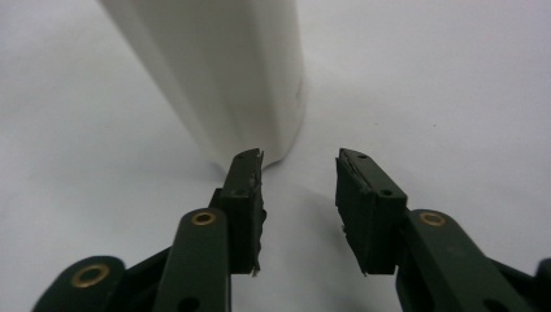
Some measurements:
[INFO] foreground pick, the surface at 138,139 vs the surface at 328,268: The surface at 328,268
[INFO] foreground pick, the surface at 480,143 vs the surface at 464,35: The surface at 480,143
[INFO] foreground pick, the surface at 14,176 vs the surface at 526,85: The surface at 526,85
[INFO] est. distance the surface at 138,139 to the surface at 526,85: 208 millimetres
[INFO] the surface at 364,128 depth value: 143 millimetres
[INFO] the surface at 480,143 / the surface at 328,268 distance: 90 millimetres
